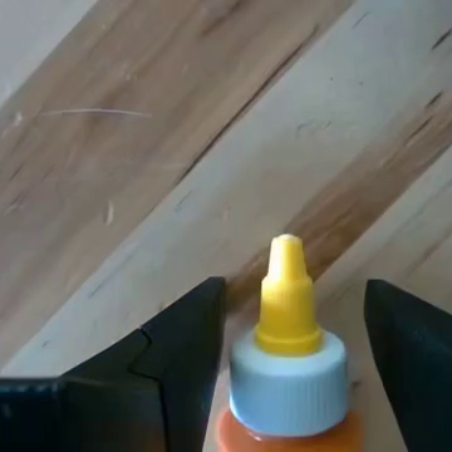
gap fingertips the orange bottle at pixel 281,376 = 2.6 cm.
